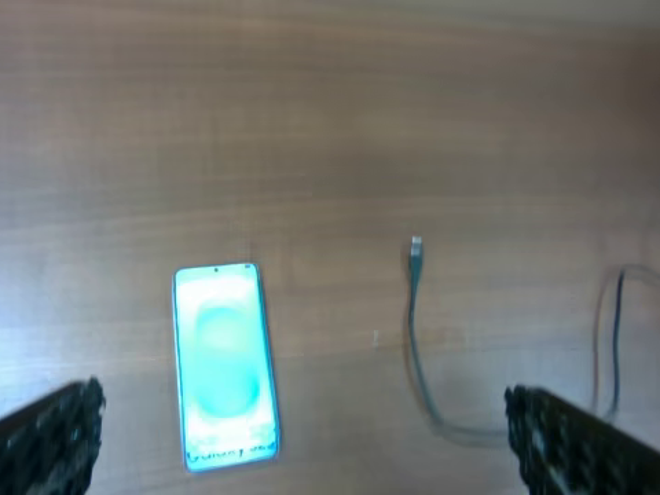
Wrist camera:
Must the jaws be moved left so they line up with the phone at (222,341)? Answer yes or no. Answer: yes
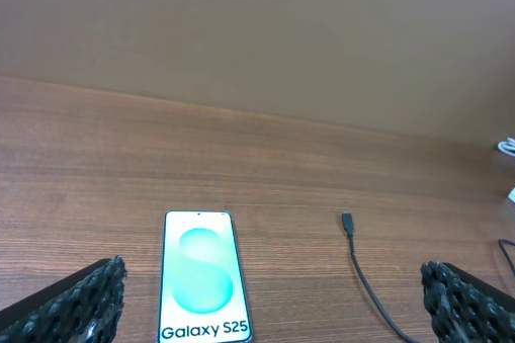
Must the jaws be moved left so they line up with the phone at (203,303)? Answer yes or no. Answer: yes
